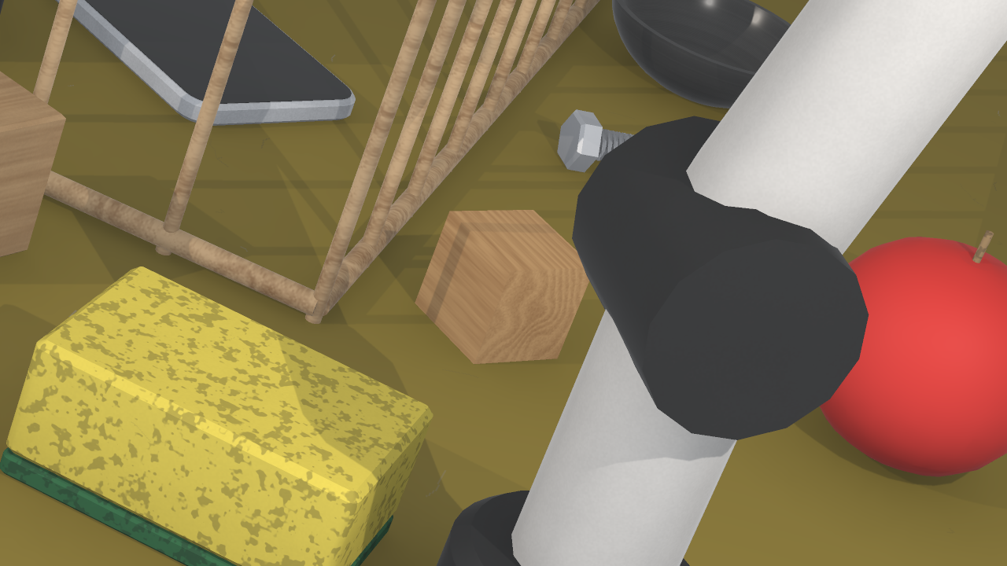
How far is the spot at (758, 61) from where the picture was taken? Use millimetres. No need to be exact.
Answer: 1042
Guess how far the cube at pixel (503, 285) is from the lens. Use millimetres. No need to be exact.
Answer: 747
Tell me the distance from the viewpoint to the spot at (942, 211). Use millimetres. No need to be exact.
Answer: 997
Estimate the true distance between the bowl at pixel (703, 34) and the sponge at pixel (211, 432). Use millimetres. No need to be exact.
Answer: 491
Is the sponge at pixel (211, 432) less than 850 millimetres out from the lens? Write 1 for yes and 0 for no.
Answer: 1
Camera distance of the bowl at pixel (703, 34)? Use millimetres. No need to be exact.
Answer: 1050
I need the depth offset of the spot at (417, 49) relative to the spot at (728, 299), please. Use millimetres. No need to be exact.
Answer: 159
